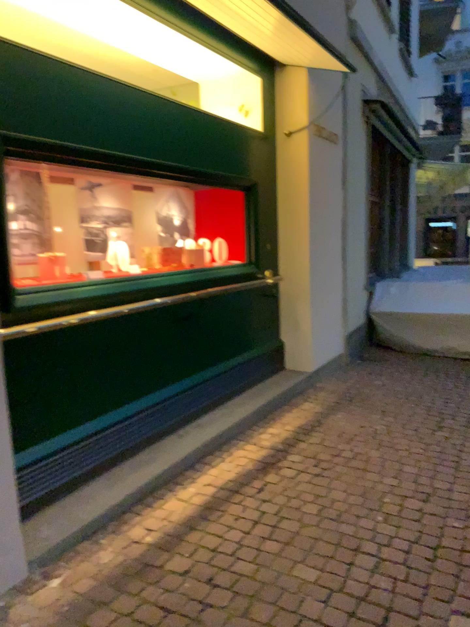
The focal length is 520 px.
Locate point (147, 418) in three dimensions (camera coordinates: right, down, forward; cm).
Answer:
(-54, 69, 323)

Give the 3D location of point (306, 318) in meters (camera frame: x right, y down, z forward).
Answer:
(0.68, 0.11, 4.90)

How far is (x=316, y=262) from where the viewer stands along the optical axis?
4941 mm

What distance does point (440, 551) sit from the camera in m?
2.38

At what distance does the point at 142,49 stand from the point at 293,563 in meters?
3.50

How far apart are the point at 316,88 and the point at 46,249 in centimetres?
294

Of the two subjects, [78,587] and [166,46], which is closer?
[78,587]

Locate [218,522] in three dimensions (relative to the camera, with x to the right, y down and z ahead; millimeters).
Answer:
(-79, 1059, 2570)

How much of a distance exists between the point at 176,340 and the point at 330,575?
180cm

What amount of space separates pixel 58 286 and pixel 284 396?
7.65 ft

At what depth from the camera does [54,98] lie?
8.35 feet

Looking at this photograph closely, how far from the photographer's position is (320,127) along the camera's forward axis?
4828mm

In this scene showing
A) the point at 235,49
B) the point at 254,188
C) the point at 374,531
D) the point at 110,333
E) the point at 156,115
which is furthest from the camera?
the point at 254,188

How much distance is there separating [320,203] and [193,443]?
2655 millimetres

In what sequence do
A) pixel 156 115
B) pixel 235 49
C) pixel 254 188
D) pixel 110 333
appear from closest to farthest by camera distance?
pixel 110 333
pixel 156 115
pixel 235 49
pixel 254 188

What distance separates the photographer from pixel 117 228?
3764 millimetres

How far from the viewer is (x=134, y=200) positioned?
3.95 metres

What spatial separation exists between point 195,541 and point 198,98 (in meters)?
3.30

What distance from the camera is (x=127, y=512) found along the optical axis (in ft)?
8.58

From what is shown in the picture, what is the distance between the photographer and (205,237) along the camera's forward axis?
462 cm

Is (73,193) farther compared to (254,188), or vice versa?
(254,188)

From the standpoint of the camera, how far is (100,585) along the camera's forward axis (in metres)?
2.09
